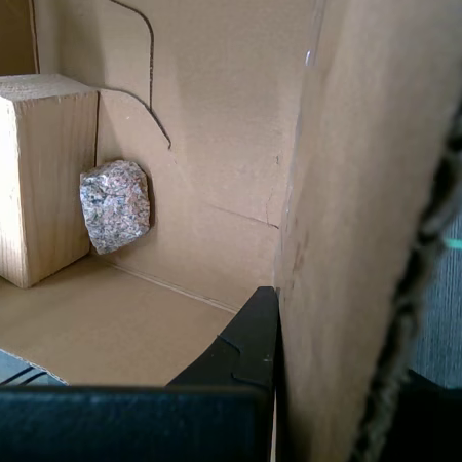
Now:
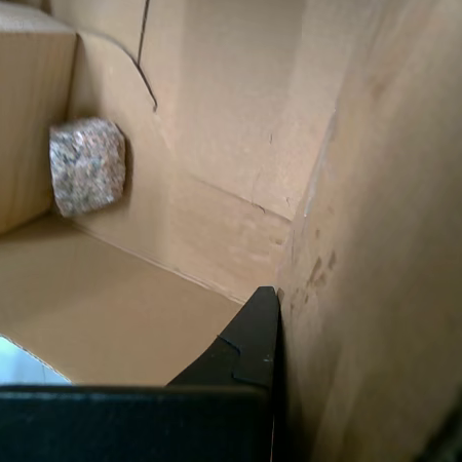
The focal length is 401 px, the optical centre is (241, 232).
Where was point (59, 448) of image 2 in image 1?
on the gripper
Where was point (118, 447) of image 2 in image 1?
on the gripper
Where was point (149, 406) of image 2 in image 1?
on the gripper
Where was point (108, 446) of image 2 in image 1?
on the gripper
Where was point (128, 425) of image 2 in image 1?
on the gripper
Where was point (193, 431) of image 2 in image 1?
on the gripper
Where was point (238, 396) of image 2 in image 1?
on the gripper
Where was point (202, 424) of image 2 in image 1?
on the gripper
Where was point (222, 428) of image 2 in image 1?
on the gripper
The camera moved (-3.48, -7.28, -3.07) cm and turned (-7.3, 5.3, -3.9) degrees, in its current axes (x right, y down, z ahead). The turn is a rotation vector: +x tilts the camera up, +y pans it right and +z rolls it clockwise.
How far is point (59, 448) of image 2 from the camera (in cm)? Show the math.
Same point in image 1: it moves with the camera, so can't triangulate
Depth by eye: about 3.6 cm
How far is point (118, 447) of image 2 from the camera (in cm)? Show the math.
Same point in image 1: it moves with the camera, so can't triangulate
Depth by eye: about 3.6 cm
